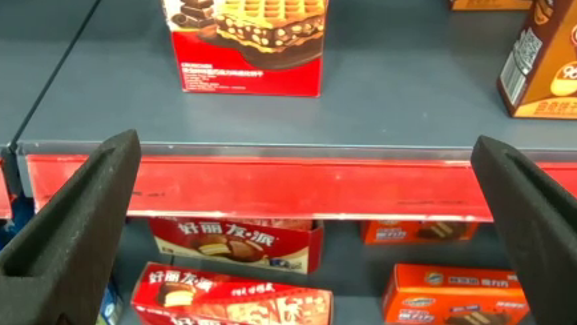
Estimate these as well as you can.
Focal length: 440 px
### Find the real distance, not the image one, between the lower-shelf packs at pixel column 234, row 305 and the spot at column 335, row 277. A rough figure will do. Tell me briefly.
Approximately 8 inches.

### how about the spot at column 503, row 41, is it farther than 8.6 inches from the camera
yes

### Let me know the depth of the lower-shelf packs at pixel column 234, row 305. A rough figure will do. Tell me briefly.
Estimated at 21 inches.

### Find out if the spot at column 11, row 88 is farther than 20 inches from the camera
no

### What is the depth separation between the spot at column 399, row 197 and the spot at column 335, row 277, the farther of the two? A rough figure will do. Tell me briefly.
I'd say 15 inches.

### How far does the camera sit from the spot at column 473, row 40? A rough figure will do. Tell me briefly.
I'd say 15 inches.

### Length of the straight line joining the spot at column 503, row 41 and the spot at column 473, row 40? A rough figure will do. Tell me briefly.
I get 1 inch.

